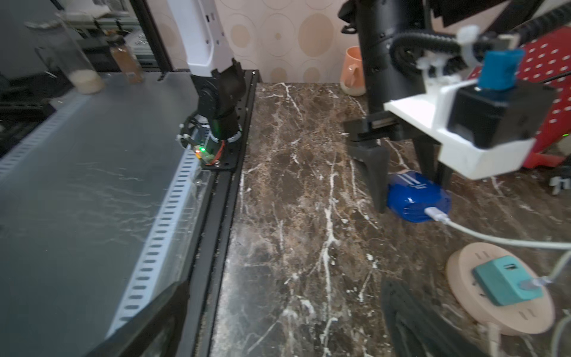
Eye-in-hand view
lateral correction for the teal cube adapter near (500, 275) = right
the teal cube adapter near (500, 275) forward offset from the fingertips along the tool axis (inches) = 4
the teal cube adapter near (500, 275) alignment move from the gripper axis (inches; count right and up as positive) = (9, -4)
